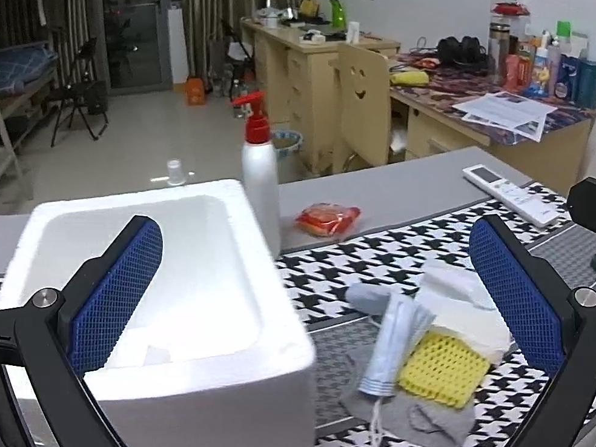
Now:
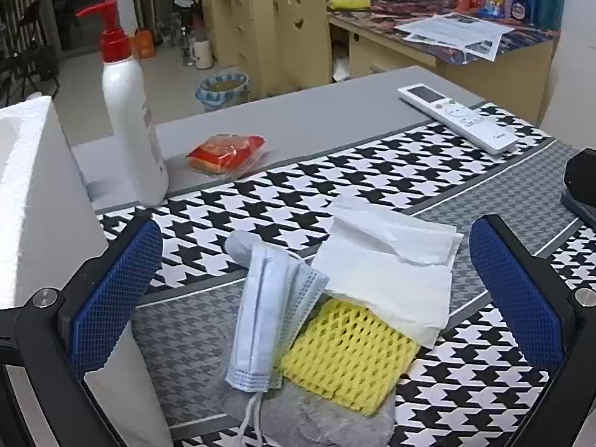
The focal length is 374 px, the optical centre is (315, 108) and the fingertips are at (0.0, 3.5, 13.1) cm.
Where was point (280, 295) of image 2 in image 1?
[407, 326]
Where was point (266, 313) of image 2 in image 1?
[398, 338]
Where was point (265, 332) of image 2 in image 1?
[396, 352]
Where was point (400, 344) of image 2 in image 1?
[477, 362]
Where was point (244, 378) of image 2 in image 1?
[377, 385]
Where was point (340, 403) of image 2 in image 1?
[440, 400]
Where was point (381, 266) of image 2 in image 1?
[461, 310]
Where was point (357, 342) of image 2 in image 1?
[449, 361]
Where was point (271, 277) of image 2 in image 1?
[403, 313]
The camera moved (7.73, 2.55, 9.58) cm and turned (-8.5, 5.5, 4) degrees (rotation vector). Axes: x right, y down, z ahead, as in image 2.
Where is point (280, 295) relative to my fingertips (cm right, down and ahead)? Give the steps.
Same point in image 1: (407, 326)
Lens distortion: too large to triangulate
Depth ≈ 18.6 cm
Right of the camera ≈ -1.9 cm
Down from the camera ≈ 10.2 cm
Offset = (right, down, depth) - fingertips = (-1.9, 10.2, 18.6) - (0.0, 3.5, 13.1) = (-1.9, 6.7, 5.5) cm
Between the fingers? no
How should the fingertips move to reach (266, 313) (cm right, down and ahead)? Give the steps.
Same point in image 1: (398, 338)
Lens distortion: too large to triangulate
Depth ≈ 18.1 cm
Right of the camera ≈ -2.6 cm
Down from the camera ≈ 11.2 cm
Offset = (right, down, depth) - fingertips = (-2.6, 11.2, 18.1) - (0.0, 3.5, 13.1) = (-2.6, 7.7, 5.0) cm
Between the fingers? no
